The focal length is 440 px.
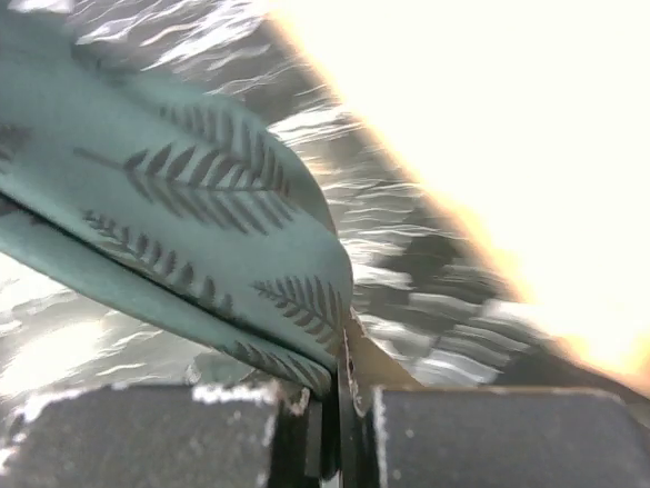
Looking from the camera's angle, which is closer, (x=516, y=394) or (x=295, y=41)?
(x=516, y=394)

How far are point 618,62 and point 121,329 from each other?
0.36 m

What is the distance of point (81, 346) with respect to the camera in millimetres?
331

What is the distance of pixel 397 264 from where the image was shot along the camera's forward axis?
0.28m

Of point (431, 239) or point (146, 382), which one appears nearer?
point (431, 239)

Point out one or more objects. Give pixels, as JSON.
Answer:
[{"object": "fern-patterned green cloth", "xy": [199, 228]}]

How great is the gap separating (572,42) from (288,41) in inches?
6.99

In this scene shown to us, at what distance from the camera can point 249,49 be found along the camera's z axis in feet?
1.02

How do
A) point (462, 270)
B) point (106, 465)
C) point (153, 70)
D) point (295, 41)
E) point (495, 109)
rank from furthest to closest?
point (153, 70), point (295, 41), point (462, 270), point (495, 109), point (106, 465)

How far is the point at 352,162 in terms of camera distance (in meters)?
0.29

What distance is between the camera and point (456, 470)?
0.104ft

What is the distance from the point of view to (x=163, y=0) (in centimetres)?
32.7

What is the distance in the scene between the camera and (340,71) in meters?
0.29

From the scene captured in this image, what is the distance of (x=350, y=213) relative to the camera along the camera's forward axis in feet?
0.94

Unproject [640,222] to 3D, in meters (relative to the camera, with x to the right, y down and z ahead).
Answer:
(0.164, -0.011, 0.221)

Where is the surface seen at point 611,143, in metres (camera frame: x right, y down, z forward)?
(0.150, -0.052, 0.223)

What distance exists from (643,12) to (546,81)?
0.05 metres

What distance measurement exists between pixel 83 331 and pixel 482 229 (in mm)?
298
